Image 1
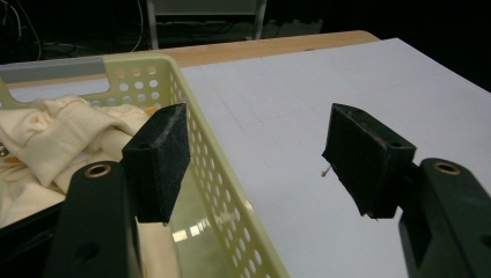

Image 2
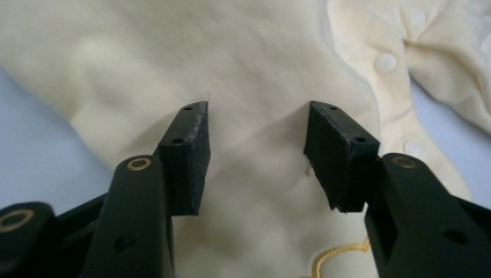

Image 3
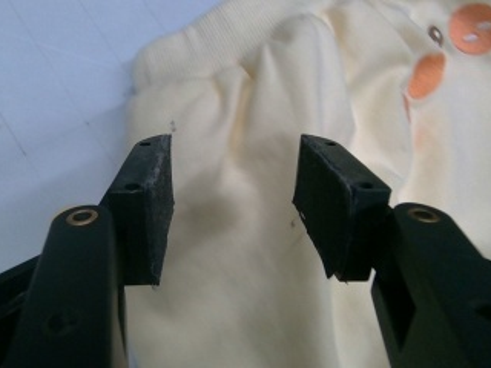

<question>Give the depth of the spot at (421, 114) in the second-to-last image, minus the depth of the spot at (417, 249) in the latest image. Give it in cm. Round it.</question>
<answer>13</answer>
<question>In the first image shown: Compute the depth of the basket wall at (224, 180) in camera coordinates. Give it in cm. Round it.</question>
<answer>18</answer>
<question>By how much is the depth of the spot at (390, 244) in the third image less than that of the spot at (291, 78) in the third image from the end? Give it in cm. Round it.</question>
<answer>35</answer>
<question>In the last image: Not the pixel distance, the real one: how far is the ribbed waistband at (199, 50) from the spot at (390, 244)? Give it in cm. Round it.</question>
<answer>15</answer>
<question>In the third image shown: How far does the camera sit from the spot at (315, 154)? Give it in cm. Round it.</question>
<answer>10</answer>
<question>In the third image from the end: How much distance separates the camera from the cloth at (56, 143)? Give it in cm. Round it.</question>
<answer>18</answer>
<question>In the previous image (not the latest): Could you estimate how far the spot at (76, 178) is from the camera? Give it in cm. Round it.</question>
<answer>14</answer>
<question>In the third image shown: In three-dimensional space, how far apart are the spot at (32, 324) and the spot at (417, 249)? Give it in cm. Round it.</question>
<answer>7</answer>
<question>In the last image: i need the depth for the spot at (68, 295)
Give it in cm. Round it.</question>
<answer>5</answer>
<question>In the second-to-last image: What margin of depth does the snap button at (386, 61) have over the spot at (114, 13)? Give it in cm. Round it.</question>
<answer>5</answer>
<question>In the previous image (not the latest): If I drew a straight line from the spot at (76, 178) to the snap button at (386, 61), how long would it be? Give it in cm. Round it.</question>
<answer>21</answer>
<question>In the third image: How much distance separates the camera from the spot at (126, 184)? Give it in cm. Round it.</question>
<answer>8</answer>
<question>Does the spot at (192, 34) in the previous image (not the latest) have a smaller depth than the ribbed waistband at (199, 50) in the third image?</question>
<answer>Yes.</answer>
